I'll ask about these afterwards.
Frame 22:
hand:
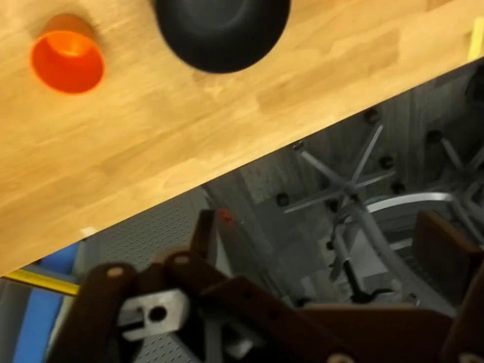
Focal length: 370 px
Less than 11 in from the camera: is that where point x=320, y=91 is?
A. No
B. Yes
A.

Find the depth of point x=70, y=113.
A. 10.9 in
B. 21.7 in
B.

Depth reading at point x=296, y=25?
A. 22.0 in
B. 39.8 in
A.

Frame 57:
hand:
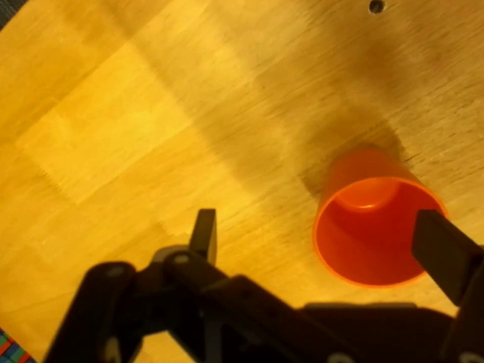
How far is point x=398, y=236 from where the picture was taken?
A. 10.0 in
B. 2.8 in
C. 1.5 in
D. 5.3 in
A.

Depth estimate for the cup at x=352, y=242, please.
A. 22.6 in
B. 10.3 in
B.

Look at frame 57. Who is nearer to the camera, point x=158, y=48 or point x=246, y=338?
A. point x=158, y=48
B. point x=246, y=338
B.

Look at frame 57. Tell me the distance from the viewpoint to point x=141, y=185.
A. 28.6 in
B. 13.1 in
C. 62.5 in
B.

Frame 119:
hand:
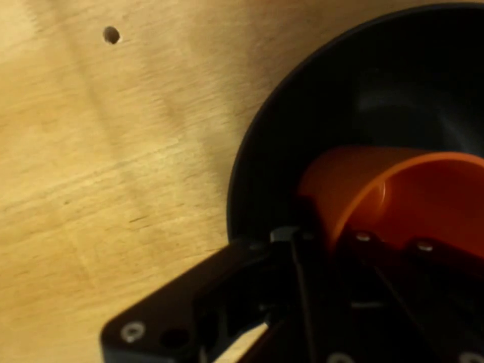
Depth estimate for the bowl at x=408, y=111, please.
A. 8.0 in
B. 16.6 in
A.

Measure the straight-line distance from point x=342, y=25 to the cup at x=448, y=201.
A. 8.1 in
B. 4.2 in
B.

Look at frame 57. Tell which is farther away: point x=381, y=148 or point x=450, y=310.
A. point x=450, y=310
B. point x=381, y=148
A.

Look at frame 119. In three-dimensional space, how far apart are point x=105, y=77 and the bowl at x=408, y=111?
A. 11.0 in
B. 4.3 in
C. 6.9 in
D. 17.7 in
C.

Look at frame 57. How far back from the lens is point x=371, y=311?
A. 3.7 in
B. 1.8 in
A.

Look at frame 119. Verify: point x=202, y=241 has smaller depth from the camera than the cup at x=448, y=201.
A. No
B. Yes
A.

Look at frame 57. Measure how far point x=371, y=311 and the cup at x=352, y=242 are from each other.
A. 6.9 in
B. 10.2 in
A.

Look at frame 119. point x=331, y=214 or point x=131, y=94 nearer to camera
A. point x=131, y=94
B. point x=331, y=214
B.

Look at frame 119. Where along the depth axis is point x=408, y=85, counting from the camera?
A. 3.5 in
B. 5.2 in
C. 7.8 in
C.

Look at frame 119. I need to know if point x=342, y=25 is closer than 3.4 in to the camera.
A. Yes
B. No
B.

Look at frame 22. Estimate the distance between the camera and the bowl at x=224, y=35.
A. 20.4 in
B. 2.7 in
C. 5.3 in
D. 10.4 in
A.

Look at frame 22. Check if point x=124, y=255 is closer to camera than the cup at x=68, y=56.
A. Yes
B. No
B.

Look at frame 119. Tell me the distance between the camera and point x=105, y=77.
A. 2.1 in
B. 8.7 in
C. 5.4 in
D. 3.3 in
B.

